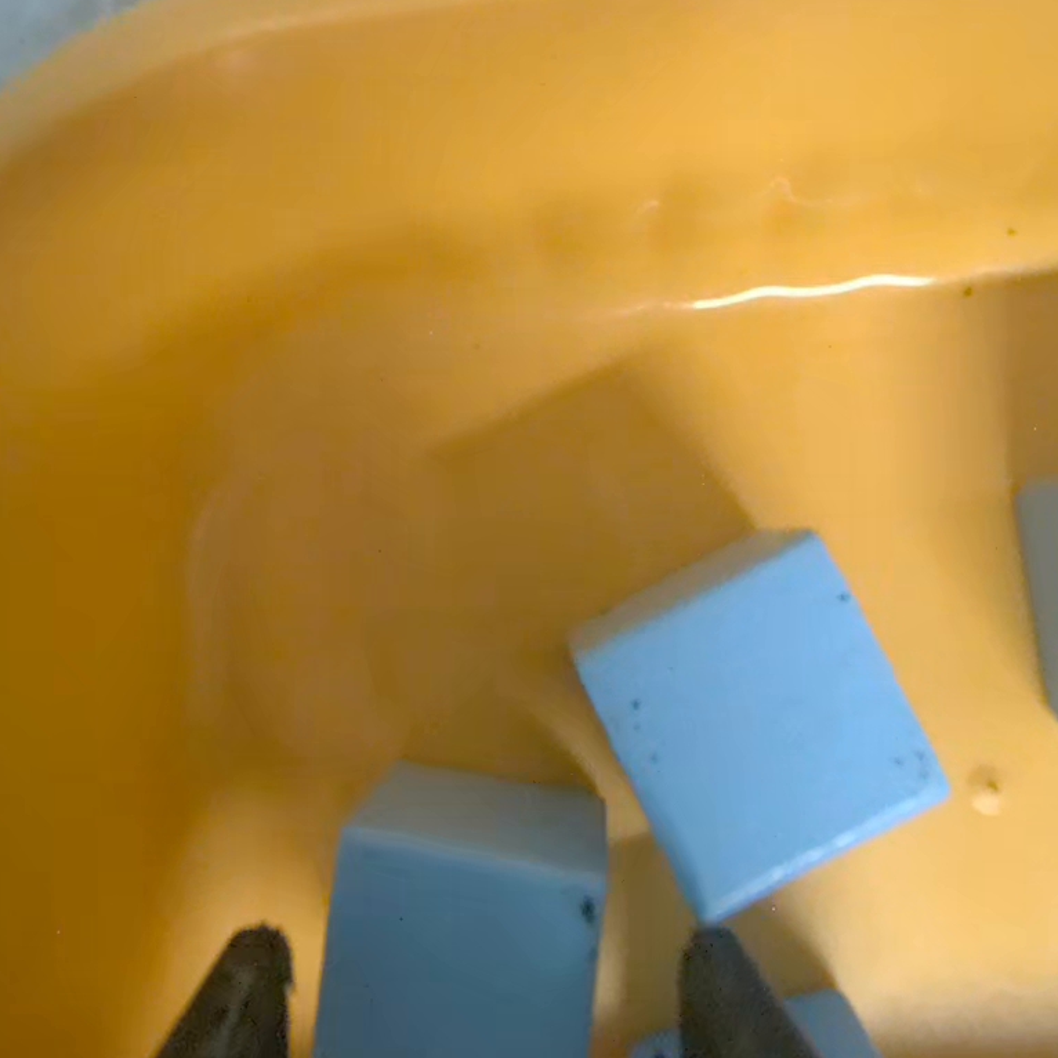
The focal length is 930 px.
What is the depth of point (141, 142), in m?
0.084
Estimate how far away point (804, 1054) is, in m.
0.075
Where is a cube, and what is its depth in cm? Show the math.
Position in the image: (460, 970)
Edges: (326, 952), (595, 983)
Span in the image = √((595 - 326)² + (983 - 952)²) = 271 px
Actual span ≈ 3.0 cm
Depth = focal length × actual span / span in the image = 930 × 3.0 / 271 = 10.3 cm
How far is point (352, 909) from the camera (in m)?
0.103
